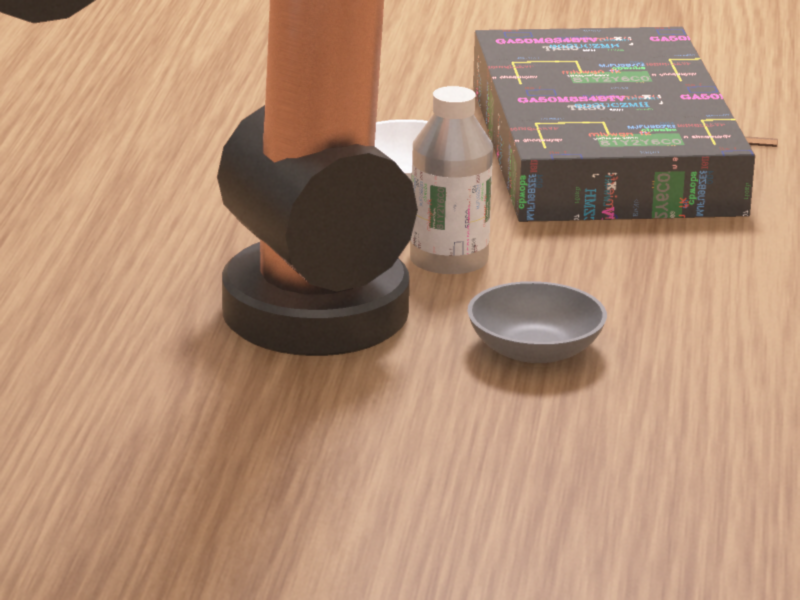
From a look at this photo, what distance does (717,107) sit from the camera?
201.3 centimetres

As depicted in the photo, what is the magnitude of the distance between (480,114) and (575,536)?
0.664m

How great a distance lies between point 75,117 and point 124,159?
0.320 ft

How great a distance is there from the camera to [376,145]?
2.017m

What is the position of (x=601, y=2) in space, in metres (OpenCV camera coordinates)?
(0.187, -0.276, 2.378)

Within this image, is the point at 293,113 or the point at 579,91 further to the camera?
the point at 579,91

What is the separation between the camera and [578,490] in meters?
1.583

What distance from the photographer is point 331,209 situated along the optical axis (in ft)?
5.558

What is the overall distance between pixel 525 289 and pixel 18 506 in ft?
1.355

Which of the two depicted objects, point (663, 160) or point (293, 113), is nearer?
point (293, 113)

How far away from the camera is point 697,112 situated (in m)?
2.003

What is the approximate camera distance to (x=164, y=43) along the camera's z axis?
7.416 ft

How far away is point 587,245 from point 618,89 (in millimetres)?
193

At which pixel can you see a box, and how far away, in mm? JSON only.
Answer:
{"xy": [610, 125], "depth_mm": 1976}

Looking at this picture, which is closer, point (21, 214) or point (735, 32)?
point (21, 214)

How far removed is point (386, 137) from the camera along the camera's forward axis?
6.633ft

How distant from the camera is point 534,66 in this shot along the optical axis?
82.09 inches

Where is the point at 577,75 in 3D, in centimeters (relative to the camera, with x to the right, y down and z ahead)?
(14.3, -18.1, 206.9)
